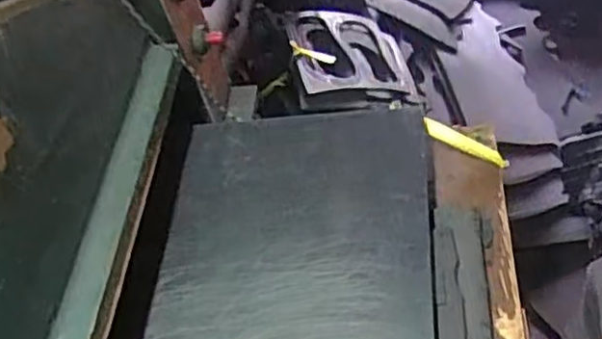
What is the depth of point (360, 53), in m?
1.798
